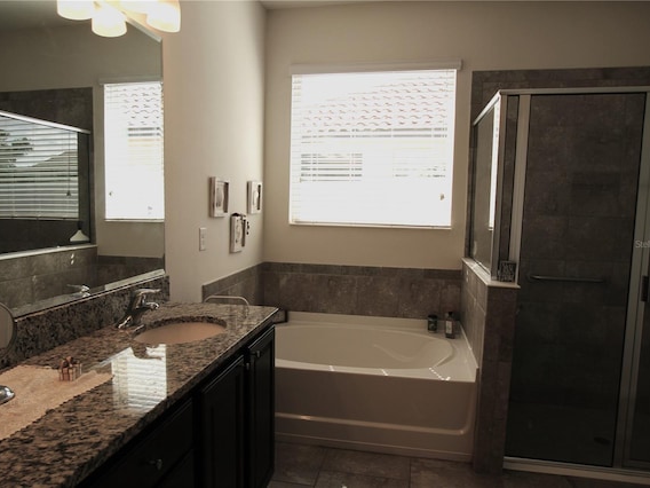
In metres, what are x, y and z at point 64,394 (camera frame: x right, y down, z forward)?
(-0.63, 0.36, 1.03)

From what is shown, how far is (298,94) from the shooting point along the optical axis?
3374mm

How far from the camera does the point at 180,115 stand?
2079 millimetres

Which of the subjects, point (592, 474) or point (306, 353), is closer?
point (592, 474)

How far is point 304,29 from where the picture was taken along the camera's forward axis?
10.8 ft

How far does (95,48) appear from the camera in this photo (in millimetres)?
1574

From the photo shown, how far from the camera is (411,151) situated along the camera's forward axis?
10.7 feet

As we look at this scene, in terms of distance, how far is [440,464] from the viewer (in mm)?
2426

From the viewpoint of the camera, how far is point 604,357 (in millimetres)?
2607

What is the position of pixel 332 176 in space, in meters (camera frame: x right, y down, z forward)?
(0.06, -0.52, 3.39)

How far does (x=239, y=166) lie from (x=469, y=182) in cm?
164

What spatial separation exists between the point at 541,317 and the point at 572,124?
3.80ft

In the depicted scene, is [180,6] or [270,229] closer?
[180,6]

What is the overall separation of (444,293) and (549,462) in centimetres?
122

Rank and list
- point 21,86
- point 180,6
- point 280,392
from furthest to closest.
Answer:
1. point 280,392
2. point 180,6
3. point 21,86

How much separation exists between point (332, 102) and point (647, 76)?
213 centimetres

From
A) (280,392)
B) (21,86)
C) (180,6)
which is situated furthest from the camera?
(280,392)

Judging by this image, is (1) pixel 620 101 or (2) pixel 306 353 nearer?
(1) pixel 620 101

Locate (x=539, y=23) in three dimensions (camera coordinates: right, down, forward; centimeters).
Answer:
(147, -152, 306)

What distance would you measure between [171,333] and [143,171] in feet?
2.33

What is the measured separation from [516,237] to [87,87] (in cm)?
213

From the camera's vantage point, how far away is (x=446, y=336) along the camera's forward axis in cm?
313

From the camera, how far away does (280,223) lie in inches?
136
